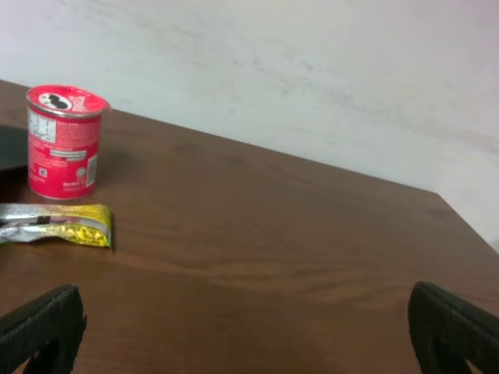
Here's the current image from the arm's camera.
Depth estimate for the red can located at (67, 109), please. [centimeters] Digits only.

32.0

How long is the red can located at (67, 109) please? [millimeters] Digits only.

117

